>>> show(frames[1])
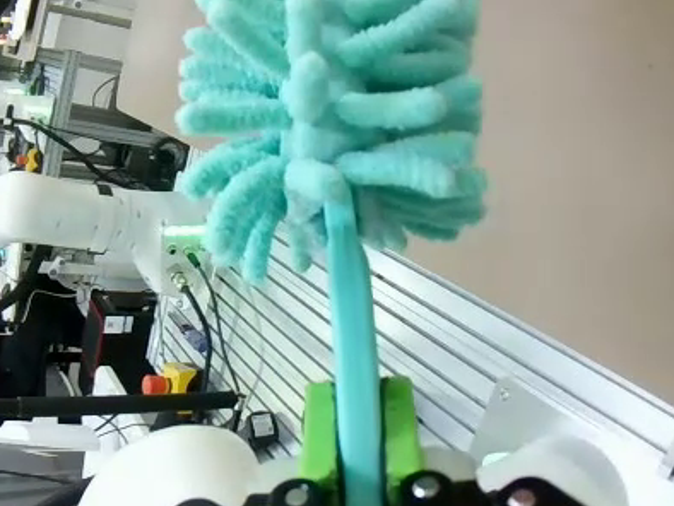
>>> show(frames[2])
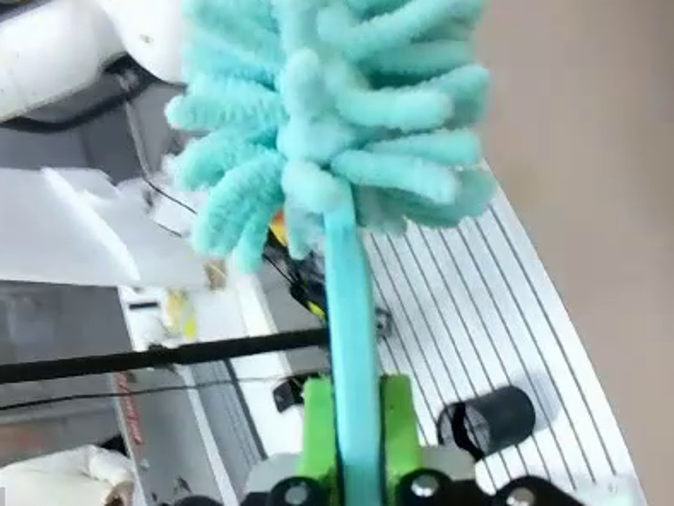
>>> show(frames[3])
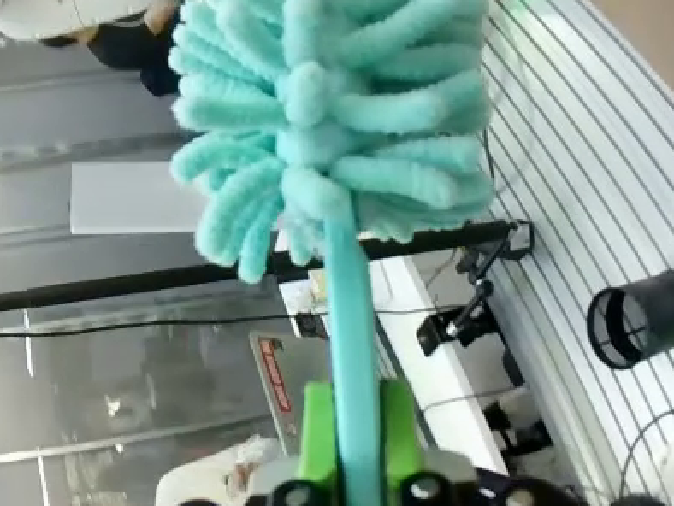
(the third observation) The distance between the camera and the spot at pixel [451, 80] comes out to 5 inches.
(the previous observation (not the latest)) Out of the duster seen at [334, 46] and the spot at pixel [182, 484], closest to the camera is the duster seen at [334, 46].
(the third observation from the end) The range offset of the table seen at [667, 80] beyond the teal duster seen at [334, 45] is 8 inches.
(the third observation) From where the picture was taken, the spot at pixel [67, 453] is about 101 inches away.
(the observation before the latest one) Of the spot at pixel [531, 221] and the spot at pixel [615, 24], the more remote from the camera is the spot at pixel [531, 221].
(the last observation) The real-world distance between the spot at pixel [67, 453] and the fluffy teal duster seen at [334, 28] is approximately 114 inches.
